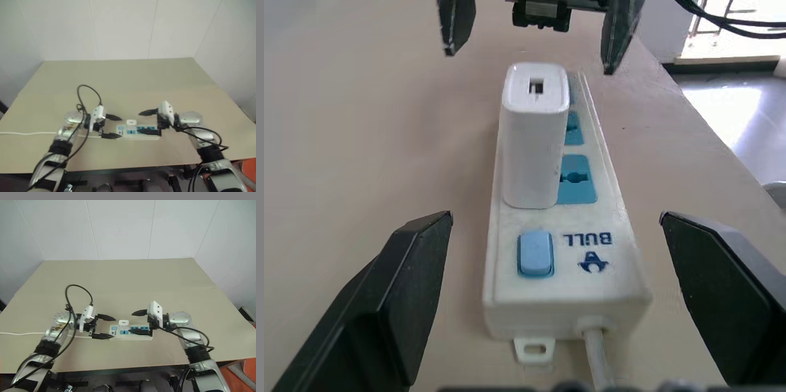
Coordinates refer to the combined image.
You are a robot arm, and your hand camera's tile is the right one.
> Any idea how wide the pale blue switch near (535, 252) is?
0.012 meters.
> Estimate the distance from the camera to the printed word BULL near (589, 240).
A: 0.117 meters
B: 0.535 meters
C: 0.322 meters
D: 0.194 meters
A
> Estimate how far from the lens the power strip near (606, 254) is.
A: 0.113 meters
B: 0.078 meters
A
